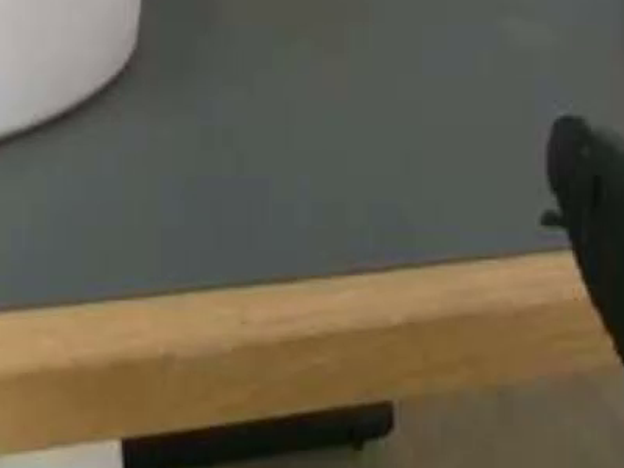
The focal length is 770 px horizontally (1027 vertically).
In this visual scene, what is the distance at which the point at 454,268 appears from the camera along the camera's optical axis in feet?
0.83

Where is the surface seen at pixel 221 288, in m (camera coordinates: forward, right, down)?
(0.238, -0.029, 0.013)

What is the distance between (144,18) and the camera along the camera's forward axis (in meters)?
0.40

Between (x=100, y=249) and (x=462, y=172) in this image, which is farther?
(x=462, y=172)

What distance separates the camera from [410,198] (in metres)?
0.28

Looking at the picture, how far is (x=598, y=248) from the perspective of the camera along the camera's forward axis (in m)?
0.12

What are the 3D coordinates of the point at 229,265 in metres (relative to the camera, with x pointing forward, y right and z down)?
(0.245, -0.027, 0.007)

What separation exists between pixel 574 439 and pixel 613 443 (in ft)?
0.20

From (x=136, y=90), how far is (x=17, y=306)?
12.8cm

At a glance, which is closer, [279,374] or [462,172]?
[279,374]

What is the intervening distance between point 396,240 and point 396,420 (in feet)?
3.76

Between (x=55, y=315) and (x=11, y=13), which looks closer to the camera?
(x=55, y=315)

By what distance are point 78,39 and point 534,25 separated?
0.775 feet

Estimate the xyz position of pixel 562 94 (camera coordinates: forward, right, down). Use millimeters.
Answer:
(347, 107, -46)

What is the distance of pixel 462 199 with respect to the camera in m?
0.28

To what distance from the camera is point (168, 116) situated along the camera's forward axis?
12.48 inches

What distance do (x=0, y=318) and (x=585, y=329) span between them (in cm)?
18.2

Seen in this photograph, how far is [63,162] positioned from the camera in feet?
0.94

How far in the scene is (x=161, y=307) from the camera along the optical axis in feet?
0.76

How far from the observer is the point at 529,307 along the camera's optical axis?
0.25 meters

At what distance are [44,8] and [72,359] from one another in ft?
0.38
